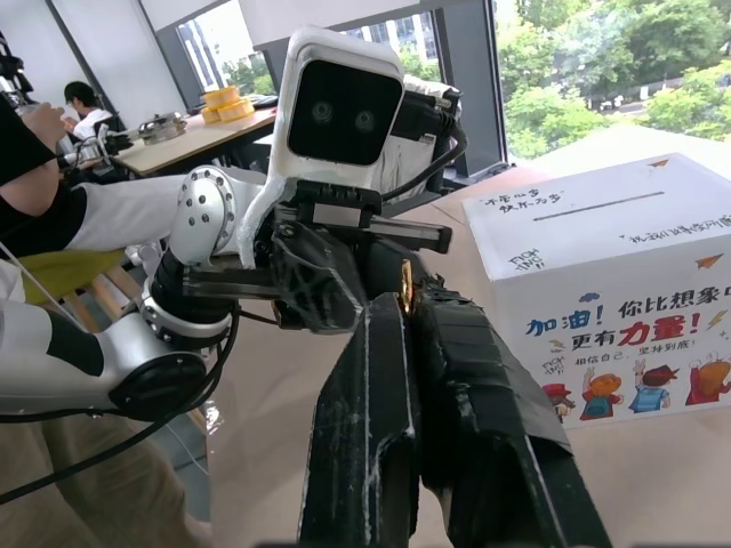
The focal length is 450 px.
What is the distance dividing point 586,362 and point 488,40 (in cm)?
102.5

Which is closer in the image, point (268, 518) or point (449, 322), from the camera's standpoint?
point (449, 322)

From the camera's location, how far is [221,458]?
39.6 cm

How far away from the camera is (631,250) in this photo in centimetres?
26.7

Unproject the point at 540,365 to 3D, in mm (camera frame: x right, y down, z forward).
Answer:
(125, 71, 309)

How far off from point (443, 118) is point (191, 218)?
0.544 feet

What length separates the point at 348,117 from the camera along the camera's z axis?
0.574 feet

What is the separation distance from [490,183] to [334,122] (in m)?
0.56

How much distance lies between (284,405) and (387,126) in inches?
12.71

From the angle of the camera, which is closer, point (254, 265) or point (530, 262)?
point (254, 265)

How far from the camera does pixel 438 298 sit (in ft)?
0.28

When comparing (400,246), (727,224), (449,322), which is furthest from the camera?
(727,224)

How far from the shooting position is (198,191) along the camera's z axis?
0.899 ft

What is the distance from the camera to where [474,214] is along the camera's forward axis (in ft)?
1.15

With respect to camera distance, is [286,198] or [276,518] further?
[276,518]

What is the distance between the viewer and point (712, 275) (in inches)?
10.51

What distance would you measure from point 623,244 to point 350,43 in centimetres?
20.8

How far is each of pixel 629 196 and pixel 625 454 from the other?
0.18m

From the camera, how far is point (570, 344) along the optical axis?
0.30 m

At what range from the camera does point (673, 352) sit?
0.29 m

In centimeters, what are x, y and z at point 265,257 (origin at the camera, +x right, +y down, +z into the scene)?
(-4.1, -0.3, 19.6)

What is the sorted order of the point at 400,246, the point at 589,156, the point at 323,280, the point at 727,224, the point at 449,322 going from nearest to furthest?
the point at 449,322 → the point at 323,280 → the point at 400,246 → the point at 727,224 → the point at 589,156

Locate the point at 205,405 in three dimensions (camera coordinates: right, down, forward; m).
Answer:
(-0.162, 0.148, 0.465)
